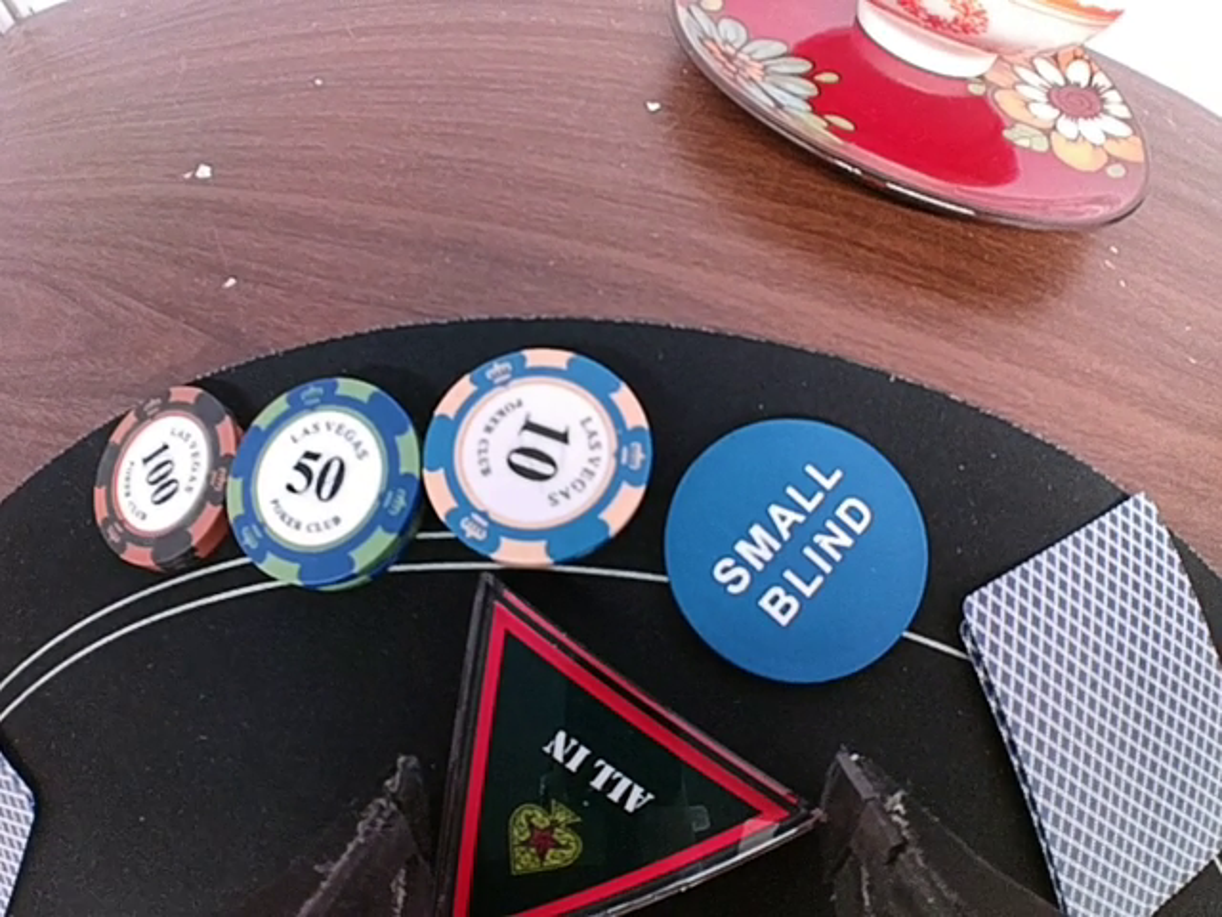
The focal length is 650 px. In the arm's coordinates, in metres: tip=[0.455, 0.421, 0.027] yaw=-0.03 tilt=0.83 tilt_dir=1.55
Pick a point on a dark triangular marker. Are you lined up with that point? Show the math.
Dark triangular marker: at (592, 803)
Where the gripper would land if it went straight down: (630, 799)
Gap right in the picture ≈ -0.006 m
Gap up in the picture ≈ 0.000 m
Picture right, in the arm's axes = (cos(yaw), sin(yaw)) = (cos(-0.03), sin(-0.03)) = (1.000, -0.030)
Picture up, in the arm's axes = (-sin(yaw), cos(yaw)) = (0.030, 1.000)
Move = gap right · picture right + gap up · picture up = -0.006 · (1.000, -0.030) + 0.000 · (0.030, 1.000) = (-0.006, 0.000) m
New position = tip + move = (0.455, 0.421) + (-0.006, 0.000) = (0.449, 0.421) m
Distance to move = √((-0.006)² + 0.000²) = 0.006 m
Lined up (within 0.02 m)? 0.006 < 0.02, so yes
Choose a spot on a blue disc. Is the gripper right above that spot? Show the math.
Blue disc: at (795, 526)
Where the gripper would land if it went straight down: (630, 799)
Gap right in the picture ≈ 0.030 m
Gap up in the picture ≈ 0.046 m
Picture right, in the arm's axes = (cos(yaw), sin(yaw)) = (cos(-0.03), sin(-0.03)) = (1.000, -0.030)
Picture up, in the arm's axes = (-sin(yaw), cos(yaw)) = (0.030, 1.000)
Move = gap right · picture right + gap up · picture up = 0.030 · (1.000, -0.030) + 0.046 · (0.030, 1.000) = (0.031, 0.045) m
New position = tip + move = (0.455, 0.421) + (0.031, 0.045) = (0.486, 0.466) m
Distance to move = √(0.031² + 0.045²) = 0.055 m
Lined up (within 0.02 m)? 0.055 ≥ 0.02, so no
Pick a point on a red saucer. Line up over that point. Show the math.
Red saucer: at (1033, 142)
Where the gripper would land if it went straight down: (630, 799)
Gap right in the picture ≈ 0.126 m
Gap up in the picture ≈ 0.160 m
Picture right, in the arm's axes = (cos(yaw), sin(yaw)) = (cos(-0.03), sin(-0.03)) = (1.000, -0.030)
Picture up, in the arm's axes = (-sin(yaw), cos(yaw)) = (0.030, 1.000)
Move = gap right · picture right + gap up · picture up = 0.126 · (1.000, -0.030) + 0.160 · (0.030, 1.000) = (0.131, 0.156) m
New position = tip + move = (0.455, 0.421) + (0.131, 0.156) = (0.586, 0.577) m
Distance to move = √(0.131² + 0.156²) = 0.204 m
Lined up to begin with (within 0.02 m)? 0.204 ≥ 0.02, so no
